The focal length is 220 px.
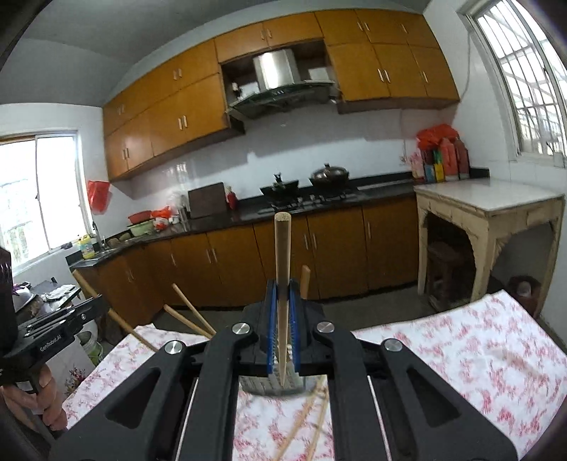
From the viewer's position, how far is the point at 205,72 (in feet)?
4.78

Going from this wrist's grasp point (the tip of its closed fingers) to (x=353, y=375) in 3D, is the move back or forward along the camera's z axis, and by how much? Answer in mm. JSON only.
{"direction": "back", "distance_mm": 76}

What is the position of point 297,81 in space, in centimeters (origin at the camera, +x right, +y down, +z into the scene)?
(11.2, -119.4, 145.9)

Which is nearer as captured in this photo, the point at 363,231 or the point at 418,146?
the point at 363,231

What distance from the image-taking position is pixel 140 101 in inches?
62.91

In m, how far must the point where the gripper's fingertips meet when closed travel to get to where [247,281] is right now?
1.62

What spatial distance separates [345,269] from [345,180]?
2.205 ft

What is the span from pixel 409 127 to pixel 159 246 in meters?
2.57

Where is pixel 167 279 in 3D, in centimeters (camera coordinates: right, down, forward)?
(-108.7, 45.8, 181.8)

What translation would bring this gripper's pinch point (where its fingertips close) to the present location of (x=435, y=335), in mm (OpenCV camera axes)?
(356, 210, 246)

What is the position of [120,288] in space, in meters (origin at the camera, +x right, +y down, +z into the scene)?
(-1.365, 0.483, 1.414)

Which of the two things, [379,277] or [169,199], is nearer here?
[379,277]

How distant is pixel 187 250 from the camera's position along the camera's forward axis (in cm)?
168.6

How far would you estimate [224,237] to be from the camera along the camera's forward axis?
1.60 m

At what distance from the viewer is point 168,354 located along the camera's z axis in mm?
61

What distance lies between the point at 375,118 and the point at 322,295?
5.390 ft

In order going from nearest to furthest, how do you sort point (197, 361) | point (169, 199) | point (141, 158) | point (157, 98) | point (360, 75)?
1. point (197, 361)
2. point (360, 75)
3. point (157, 98)
4. point (141, 158)
5. point (169, 199)

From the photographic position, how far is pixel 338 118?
1.77 meters

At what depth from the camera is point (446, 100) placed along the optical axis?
1249 mm

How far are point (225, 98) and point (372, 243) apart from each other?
161.6 cm

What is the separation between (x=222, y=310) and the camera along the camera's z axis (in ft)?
5.99

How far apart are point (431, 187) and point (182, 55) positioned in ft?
7.79

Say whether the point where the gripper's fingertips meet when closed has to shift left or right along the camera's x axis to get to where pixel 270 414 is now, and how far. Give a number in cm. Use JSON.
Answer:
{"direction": "left", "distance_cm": 2.4}

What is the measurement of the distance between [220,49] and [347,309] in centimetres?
241.7

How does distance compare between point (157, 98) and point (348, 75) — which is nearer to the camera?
point (348, 75)

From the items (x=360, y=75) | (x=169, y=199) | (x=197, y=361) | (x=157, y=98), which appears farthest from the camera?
(x=169, y=199)

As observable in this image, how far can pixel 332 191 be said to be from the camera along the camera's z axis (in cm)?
166.0
